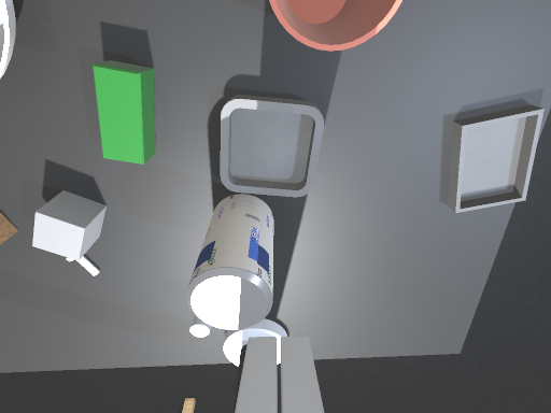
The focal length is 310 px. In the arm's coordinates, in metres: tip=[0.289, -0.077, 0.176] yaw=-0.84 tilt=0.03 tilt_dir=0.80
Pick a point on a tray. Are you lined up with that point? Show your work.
Tray: at (269, 145)
Where the gripper would land: (276, 134)
Offset right in the picture ≈ -0.007 m
Offset up in the picture ≈ -0.011 m
Picture right, in the arm's axes = (cos(yaw), sin(yaw)) = (cos(-0.84), sin(-0.84)) = (0.667, -0.745)
Picture up, in the arm's axes = (-sin(yaw), cos(yaw)) = (0.745, 0.667)
Move = offset right × picture right + offset up × picture up = -0.007 × (0.667, -0.745) + (-0.011) × (0.745, 0.667) = (-0.013, -0.002) m
Goal = tip + move = (0.289, -0.077) + (-0.013, -0.002) = (0.276, -0.079) m
Distance to move = √((-0.013)² + (-0.002)²) = 0.013 m
Lined up (within 0.02 m)? 0.013 < 0.02, so yes
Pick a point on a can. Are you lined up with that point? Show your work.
Can: at (235, 265)
Where the gripper would land: (276, 134)
Offset right in the picture ≈ -0.031 m
Offset up in the picture ≈ -0.063 m
Picture right, in the arm's axes = (cos(yaw), sin(yaw)) = (cos(-0.84), sin(-0.84)) = (0.667, -0.745)
Picture up, in the arm's axes = (-sin(yaw), cos(yaw)) = (0.745, 0.667)
Move = offset right × picture right + offset up × picture up = -0.031 × (0.667, -0.745) + (-0.063) × (0.745, 0.667) = (-0.068, -0.019) m
Goal = tip + move = (0.289, -0.077) + (-0.068, -0.019) = (0.221, -0.096) m
Distance to move = √((-0.068)² + (-0.019)²) = 0.071 m
Lined up (within 0.02 m)? 0.071 ≥ 0.02, so no
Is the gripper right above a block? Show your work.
Block: at (125, 111)
Where the gripper would land: (276, 134)
Offset right in the picture ≈ -0.123 m
Offset up in the picture ≈ 0.029 m
Picture right, in the arm's axes = (cos(yaw), sin(yaw)) = (cos(-0.84), sin(-0.84)) = (0.667, -0.745)
Picture up, in the arm's axes = (-sin(yaw), cos(yaw)) = (0.745, 0.667)
Move = offset right × picture right + offset up × picture up = -0.123 × (0.667, -0.745) + 0.029 × (0.745, 0.667) = (-0.060, 0.111) m
Goal = tip + move = (0.289, -0.077) + (-0.060, 0.111) = (0.229, 0.034) m
Distance to move = √((-0.060)² + 0.111²) = 0.126 m
Lined up (within 0.02 m)? 0.126 ≥ 0.02, so no
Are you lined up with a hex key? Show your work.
Hex key: at (87, 265)
Where the gripper would land: (276, 134)
Offset right in the picture ≈ -0.225 m
Offset up in the picture ≈ -0.153 m
Picture right, in the arm's axes = (cos(yaw), sin(yaw)) = (cos(-0.84), sin(-0.84)) = (0.667, -0.745)
Picture up, in the arm's axes = (-sin(yaw), cos(yaw)) = (0.745, 0.667)
Move = offset right × picture right + offset up × picture up = -0.225 × (0.667, -0.745) + (-0.153) × (0.745, 0.667) = (-0.264, 0.066) m
Goal = tip + move = (0.289, -0.077) + (-0.264, 0.066) = (0.025, -0.011) m
Distance to move = √((-0.264)² + 0.066²) = 0.272 m
Lined up (within 0.02 m)? 0.272 ≥ 0.02, so no
